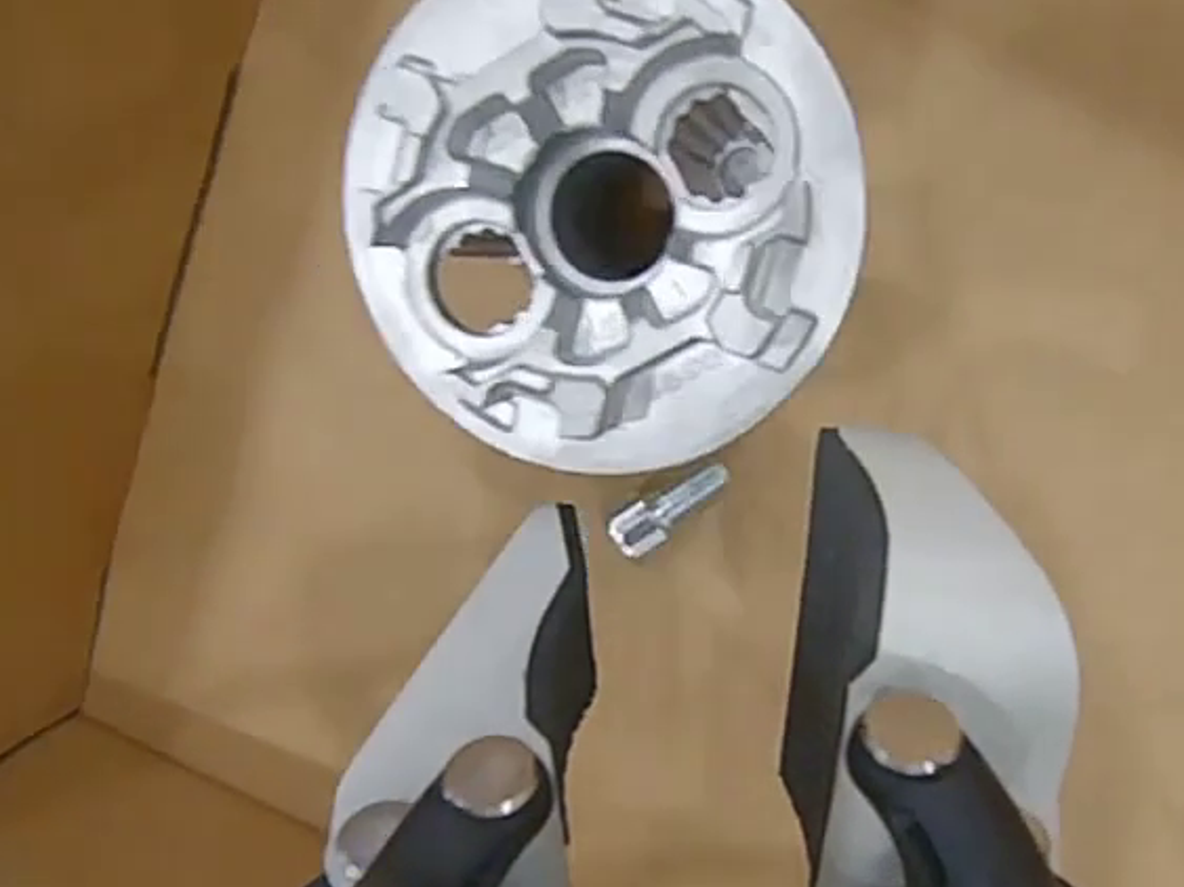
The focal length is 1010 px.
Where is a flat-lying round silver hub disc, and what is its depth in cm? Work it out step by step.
Position in the image: (606, 194)
Edges: (414, 6), (793, 385)
Span in pixels = √((793 − 414)² + (385 − 6)²) = 536 px
Real span ≈ 5.7 cm
Depth = focal length × real span ÷ span in pixels = 1010 × 5.7 ÷ 536 = 10.7 cm
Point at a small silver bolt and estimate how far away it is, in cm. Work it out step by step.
Position in the image: (663, 516)
Edges: (617, 547), (713, 463)
Span in pixels = √((713 − 617)² + (547 − 463)²) = 128 px
Real span ≈ 2.2 cm
Depth = focal length × real span ÷ span in pixels = 1010 × 2.2 ÷ 128 = 17.4 cm
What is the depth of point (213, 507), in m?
0.19
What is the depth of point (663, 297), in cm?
11.1
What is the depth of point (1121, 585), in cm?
16.8
